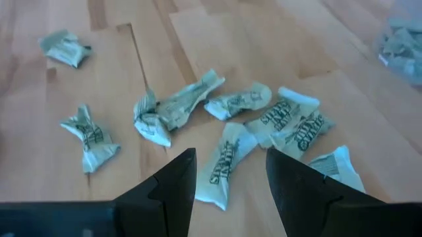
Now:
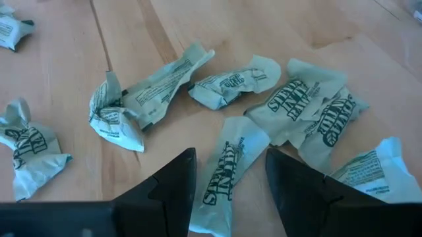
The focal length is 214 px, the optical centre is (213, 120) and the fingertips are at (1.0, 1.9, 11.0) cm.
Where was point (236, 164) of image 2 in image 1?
[233, 157]
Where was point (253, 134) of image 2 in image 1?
[246, 138]
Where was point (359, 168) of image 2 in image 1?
[320, 166]
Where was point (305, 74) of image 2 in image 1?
[290, 98]
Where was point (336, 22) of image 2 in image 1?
[320, 59]
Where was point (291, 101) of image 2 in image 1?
[277, 117]
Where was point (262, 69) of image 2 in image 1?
[258, 93]
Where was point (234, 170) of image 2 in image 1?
[231, 162]
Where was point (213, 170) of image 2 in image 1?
[217, 161]
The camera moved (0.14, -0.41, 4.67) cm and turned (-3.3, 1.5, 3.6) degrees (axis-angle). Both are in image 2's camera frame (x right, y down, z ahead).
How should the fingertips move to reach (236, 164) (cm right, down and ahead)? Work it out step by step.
Same point in image 1: (233, 157)
Lens distortion: small
Corrected for the turn = (233, 157) rotated by (3.3, -1.5, -3.6) degrees = (229, 143)
Parallax in y = 143 - 164 = -21 px
Pixels from centre = 143 - 120 = 23 px
Depth = (focal length * move down - pixels from centre * move ahead) / parallax = (214 * (-0.41) - 23 * 4.67) / (-21) = (-87.74 - 107.41) / (-21) = -195.15 / (-21) = 9.3 cm
Right of the camera = (x - centre x) * depth / focal length = (236 - 213) * 9.3 / 214 = 1.0 cm
Down from the camera = (y - centre y) * depth / focal length = (164 - 120) * 9.3 / 214 = 1.9 cm
From the fingertips = (right, down, depth) - fingertips = (1.0, 1.9, 9.3) - (1.0, 1.9, 11.0) = (0.0, 0.0, -1.7) cm
Is that point where the fingertips would close? yes
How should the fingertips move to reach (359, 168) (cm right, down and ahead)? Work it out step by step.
Same point in image 1: (320, 166)
Lens distortion: small
Corrected for the turn = (320, 166) rotated by (3.3, -1.5, -3.6) degrees = (314, 146)
Parallax in x = 314 - 359 = -45 px
Pixels from centre = 314 - 213 = 101 px
Depth = (focal length * move right - pixels from centre * move ahead) / parallax = (214 * 0.14 - 101 * 4.67) / (-45) = (29.96 - 471.67) / (-45) = -441.71 / (-45) = 9.8 cm
Right of the camera = (x - centre x) * depth / focal length = (359 - 213) * 9.8 / 214 = 6.7 cm
Down from the camera = (y - centre y) * depth / focal length = (168 - 120) * 9.8 / 214 = 2.2 cm
From the fingertips = (right, down, depth) - fingertips = (6.7, 2.2, 9.8) - (1.0, 1.9, 11.0) = (5.7, 0.3, -1.2) cm
Is that point where the fingertips would close? no
